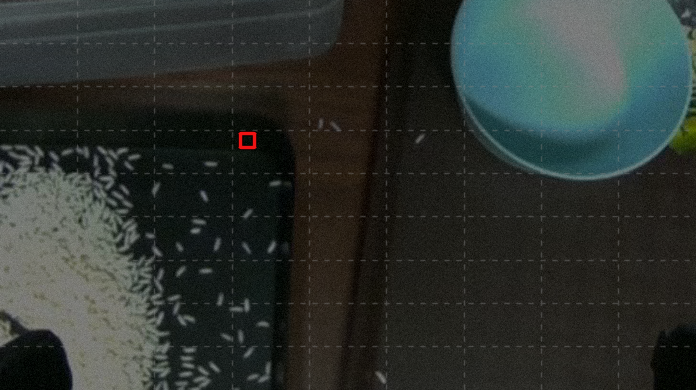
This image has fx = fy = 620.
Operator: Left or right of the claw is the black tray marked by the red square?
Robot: left
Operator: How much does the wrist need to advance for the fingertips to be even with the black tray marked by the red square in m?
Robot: 0.226
